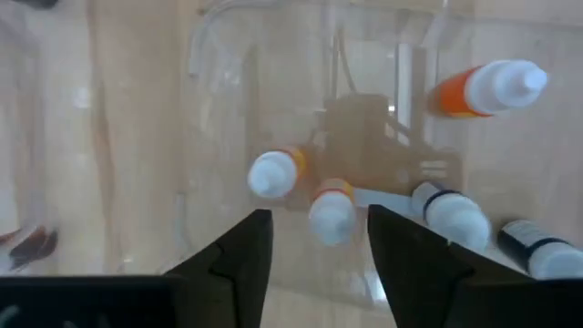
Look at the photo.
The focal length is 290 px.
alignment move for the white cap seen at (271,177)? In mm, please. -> Correction is 19 mm to the left and 9 mm up.
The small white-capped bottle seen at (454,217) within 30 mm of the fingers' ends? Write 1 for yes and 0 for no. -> 0
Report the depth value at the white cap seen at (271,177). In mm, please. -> It's roughly 121 mm from the lens.
